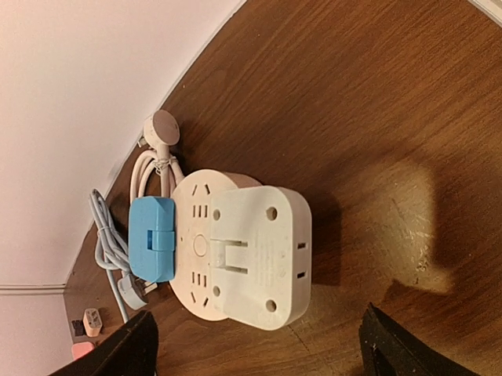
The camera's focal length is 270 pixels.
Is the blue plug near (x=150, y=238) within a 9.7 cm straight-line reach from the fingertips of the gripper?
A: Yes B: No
B
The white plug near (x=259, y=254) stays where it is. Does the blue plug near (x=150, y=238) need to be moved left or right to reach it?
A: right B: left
A
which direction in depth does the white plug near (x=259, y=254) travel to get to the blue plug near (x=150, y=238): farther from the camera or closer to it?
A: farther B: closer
A
